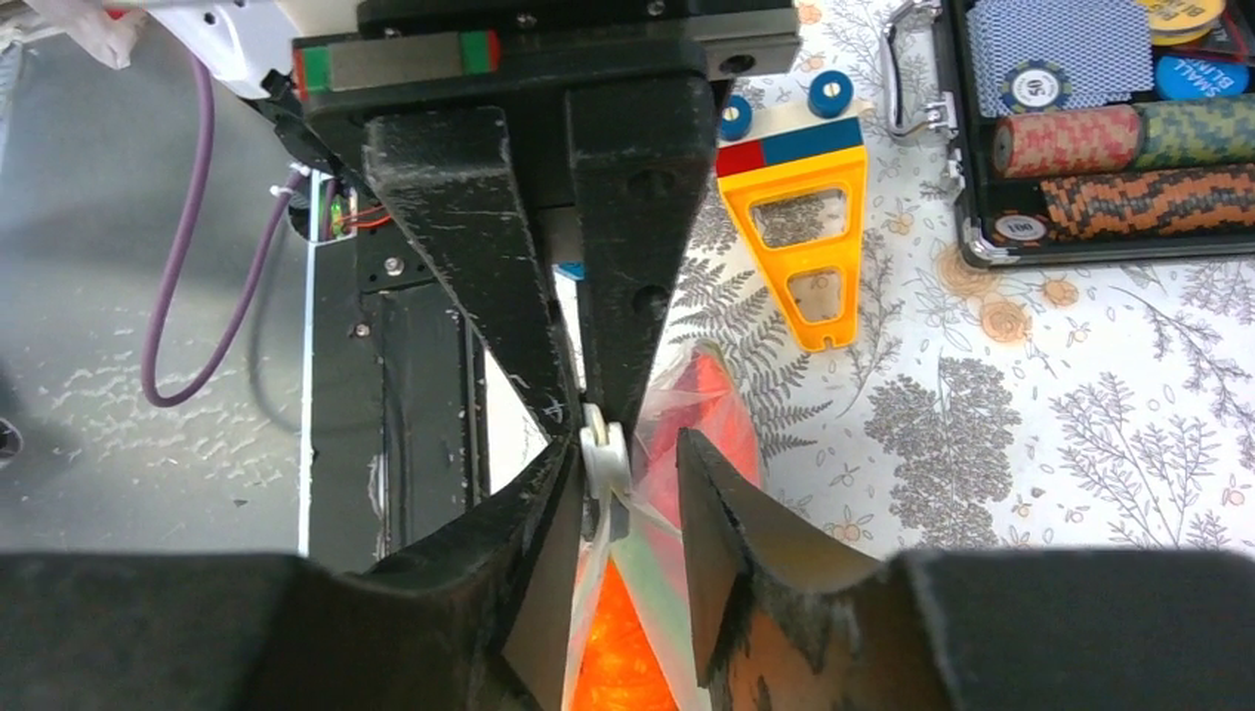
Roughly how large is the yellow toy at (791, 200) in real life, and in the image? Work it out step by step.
Actual size ≈ 14.5 cm
Endpoints: (791, 105), (791, 328)
Size in pixels = 328 - 105 = 223 px
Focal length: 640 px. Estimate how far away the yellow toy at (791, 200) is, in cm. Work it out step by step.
Distance = focal length × actual size / size in pixels = 640 × 14.5 / 223 = 41.6 cm
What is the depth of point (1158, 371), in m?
0.379
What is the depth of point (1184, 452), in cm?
36.6
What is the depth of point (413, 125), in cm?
9.4
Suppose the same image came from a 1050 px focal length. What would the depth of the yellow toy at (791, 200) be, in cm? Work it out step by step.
Distance = focal length × actual size / size in pixels = 1050 × 14.5 / 223 = 68.3 cm
